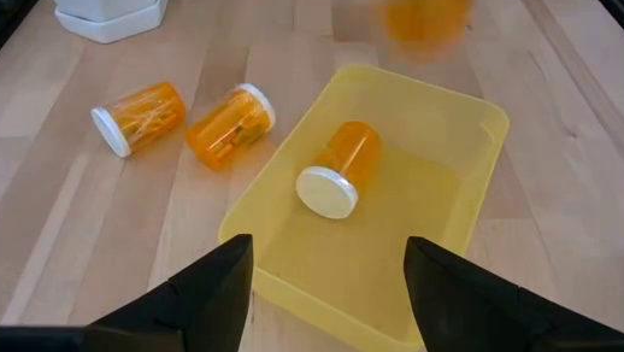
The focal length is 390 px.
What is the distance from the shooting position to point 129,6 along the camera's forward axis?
43.2cm

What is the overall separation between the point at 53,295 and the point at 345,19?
40.9cm

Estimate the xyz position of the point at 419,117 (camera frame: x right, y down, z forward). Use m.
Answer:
(0.085, -0.046, 0.313)

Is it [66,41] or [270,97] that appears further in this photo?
[66,41]

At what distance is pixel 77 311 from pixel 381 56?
14.46 inches

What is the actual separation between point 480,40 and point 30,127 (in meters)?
0.477

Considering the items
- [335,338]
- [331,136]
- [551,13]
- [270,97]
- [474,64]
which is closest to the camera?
[335,338]

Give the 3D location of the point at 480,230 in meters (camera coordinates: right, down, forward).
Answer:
(0.125, 0.041, 0.295)

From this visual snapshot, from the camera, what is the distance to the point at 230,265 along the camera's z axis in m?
0.083

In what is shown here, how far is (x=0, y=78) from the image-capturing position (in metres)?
0.403

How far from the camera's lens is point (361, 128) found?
30.9cm

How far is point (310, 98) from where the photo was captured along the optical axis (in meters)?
0.386

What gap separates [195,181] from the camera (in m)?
0.321

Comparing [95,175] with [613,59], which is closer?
[95,175]

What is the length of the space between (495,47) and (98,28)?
1.452 feet

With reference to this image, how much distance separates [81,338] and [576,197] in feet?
1.193

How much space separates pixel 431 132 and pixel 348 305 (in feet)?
0.501

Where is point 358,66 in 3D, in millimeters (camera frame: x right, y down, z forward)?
(36, -84, 307)

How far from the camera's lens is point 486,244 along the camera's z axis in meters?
0.289

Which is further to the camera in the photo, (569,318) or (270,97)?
(270,97)

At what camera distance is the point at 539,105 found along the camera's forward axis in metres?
0.383

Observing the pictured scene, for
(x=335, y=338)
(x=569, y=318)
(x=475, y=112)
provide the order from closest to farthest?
(x=569, y=318)
(x=335, y=338)
(x=475, y=112)

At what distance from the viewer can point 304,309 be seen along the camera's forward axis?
0.223m
